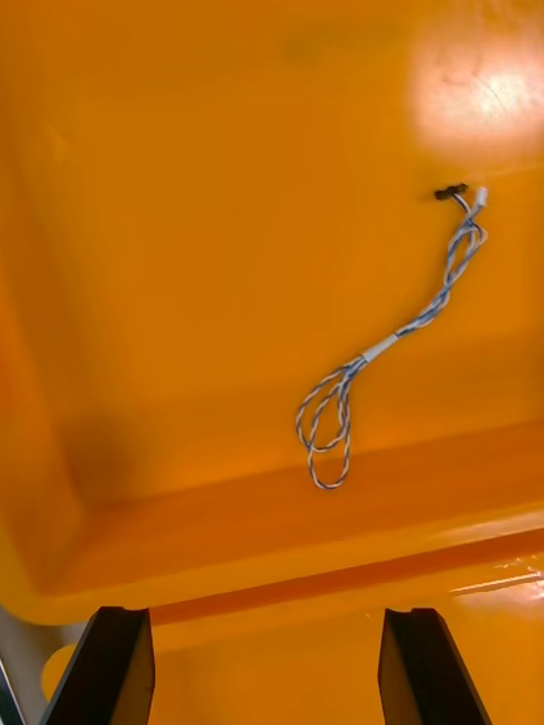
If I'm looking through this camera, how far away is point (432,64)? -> approximately 0.231 metres
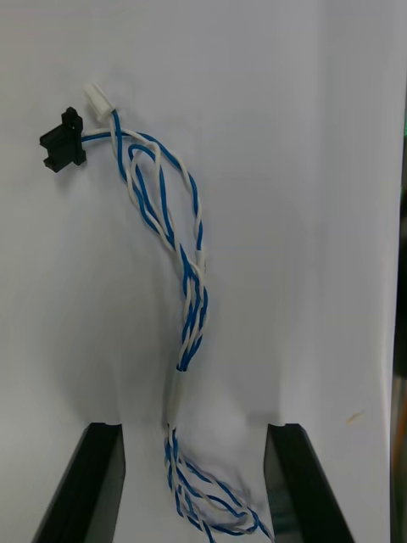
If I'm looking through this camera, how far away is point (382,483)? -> approximately 0.122 metres
